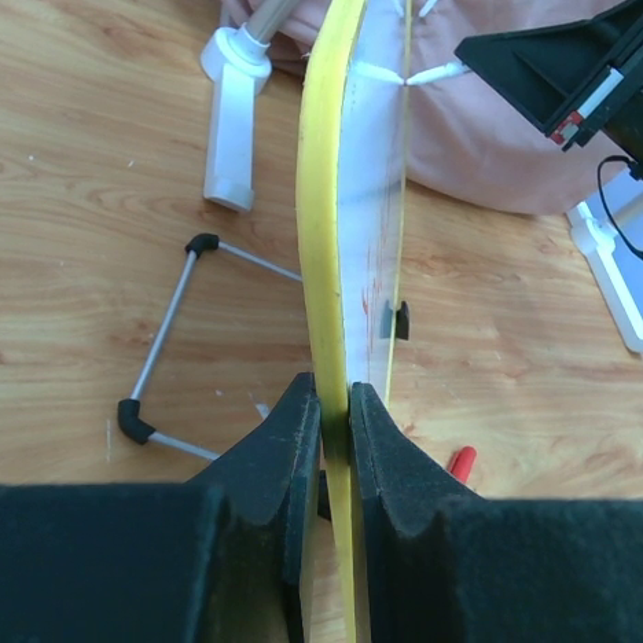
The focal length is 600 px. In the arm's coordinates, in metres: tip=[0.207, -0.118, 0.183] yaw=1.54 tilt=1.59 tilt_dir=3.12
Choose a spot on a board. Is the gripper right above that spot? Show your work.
Board: at (341, 316)
Going straight down, the gripper lands at: (119, 578)
Offset right in the image: about -0.022 m (measured parallel to the ground, though from here the point appears right of the landing spot)
Offset up in the image: about -0.012 m (measured parallel to the ground, though from here the point appears above the landing spot)
Image right, in the arm's axes = (cos(yaw), sin(yaw)) = (cos(1.54), sin(1.54)) = (0.031, 1.000)
Image up, in the arm's axes = (-sin(yaw), cos(yaw)) = (-1.000, 0.031)
Move = offset right * image right + offset up * image up = -0.022 * (0.031, 1.000) + (-0.012) * (-1.000, 0.031) = (0.011, -0.022) m
New position = tip + move = (0.207, -0.118) + (0.011, -0.022) = (0.218, -0.140) m
Length of the move = sqrt(0.011^2 + (-0.022)^2) = 0.025 m
Lined up (within 0.02 m)? 0.025 >= 0.02, so no
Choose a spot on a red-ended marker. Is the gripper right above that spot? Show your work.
Red-ended marker: at (466, 456)
Going straight down, the gripper lands at: (119, 578)
Offset right in the image: about 0.221 m
Offset up in the image: about 0.125 m
Image right, in the arm's axes = (cos(yaw), sin(yaw)) = (cos(1.54), sin(1.54)) = (0.031, 1.000)
Image up, in the arm's axes = (-sin(yaw), cos(yaw)) = (-1.000, 0.031)
Move = offset right * image right + offset up * image up = 0.221 * (0.031, 1.000) + 0.125 * (-1.000, 0.031) = (-0.118, 0.225) m
New position = tip + move = (0.207, -0.118) + (-0.118, 0.225) = (0.089, 0.107) m
Length of the move = sqrt((-0.118)^2 + 0.225^2) = 0.254 m
Lined up (within 0.02 m)? 0.254 >= 0.02, so no
